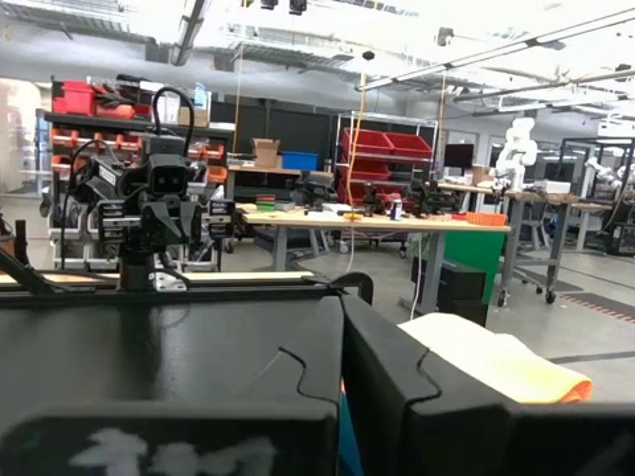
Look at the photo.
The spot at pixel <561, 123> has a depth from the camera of 5.38 m.
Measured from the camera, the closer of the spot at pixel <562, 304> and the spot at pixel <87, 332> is the spot at pixel <87, 332>.
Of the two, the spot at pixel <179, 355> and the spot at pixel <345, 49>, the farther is the spot at pixel <345, 49>.
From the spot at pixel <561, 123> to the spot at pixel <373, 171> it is 2.46 m.
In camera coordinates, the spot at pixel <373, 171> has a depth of 4.98 m.
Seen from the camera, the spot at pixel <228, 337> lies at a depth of 0.61 m.
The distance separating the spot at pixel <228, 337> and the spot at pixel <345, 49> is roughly 5.14 m.
